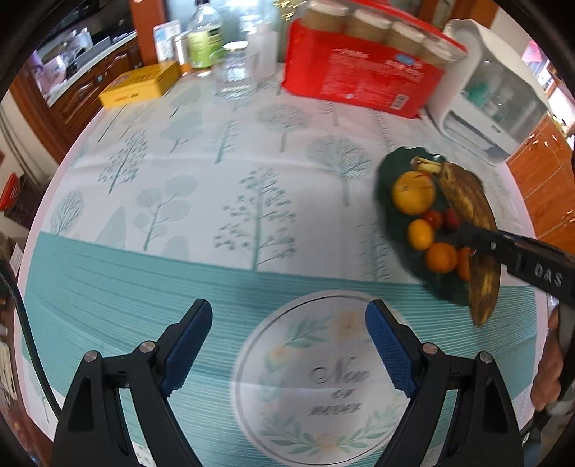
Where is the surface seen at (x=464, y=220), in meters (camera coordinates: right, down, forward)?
(0.145, -0.018, 0.136)

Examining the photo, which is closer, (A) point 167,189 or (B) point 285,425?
(B) point 285,425

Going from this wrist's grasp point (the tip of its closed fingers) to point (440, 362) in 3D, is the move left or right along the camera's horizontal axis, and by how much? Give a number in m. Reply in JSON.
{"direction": "right", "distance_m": 0.058}

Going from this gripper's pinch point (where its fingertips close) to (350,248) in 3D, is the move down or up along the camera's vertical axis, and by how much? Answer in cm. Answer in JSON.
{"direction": "up", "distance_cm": 2.9}

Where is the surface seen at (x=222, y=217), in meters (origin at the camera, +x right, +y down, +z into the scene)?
(-0.070, -0.029, 0.235)

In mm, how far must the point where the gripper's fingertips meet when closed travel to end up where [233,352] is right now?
100

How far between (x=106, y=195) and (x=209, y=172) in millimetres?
163

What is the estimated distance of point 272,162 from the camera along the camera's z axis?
0.886 feet

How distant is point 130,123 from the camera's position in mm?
293

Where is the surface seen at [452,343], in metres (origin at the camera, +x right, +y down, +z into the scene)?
(0.210, 0.127, 0.199)

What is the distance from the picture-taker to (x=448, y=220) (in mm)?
233

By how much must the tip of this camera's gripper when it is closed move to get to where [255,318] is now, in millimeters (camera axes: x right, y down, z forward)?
(-29, 36, 69)

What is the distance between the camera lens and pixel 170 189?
24.3cm

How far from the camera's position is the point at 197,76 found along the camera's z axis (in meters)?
0.362

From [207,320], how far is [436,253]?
0.772 feet

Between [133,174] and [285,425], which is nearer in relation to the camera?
[285,425]

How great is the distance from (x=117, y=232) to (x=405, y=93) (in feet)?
1.676

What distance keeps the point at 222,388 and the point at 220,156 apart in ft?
0.891

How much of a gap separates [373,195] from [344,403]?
0.247m

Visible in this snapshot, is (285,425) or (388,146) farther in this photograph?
(388,146)

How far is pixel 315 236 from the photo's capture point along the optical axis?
237mm

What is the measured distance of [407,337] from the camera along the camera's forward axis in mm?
78

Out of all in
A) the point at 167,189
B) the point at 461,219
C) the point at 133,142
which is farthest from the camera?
the point at 133,142

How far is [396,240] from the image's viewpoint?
0.216m

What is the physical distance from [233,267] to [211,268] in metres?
0.023

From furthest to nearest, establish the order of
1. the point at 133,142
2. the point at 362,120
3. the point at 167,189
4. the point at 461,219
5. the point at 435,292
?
the point at 362,120 → the point at 133,142 → the point at 167,189 → the point at 435,292 → the point at 461,219

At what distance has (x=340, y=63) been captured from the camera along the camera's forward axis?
0.255 meters
